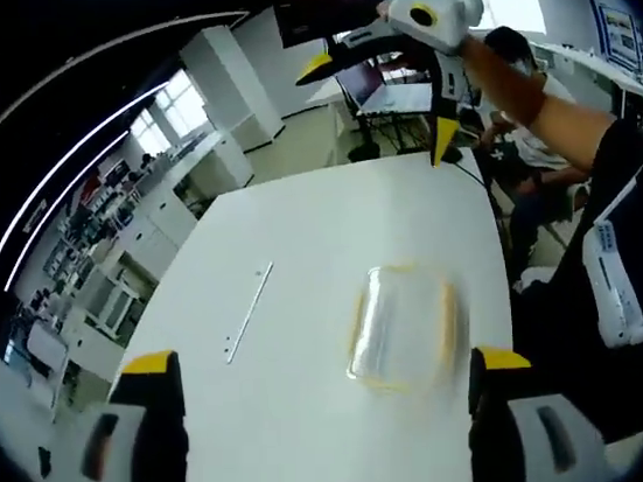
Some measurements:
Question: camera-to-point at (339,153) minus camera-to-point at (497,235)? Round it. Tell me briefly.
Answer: I'd say 210 centimeters.

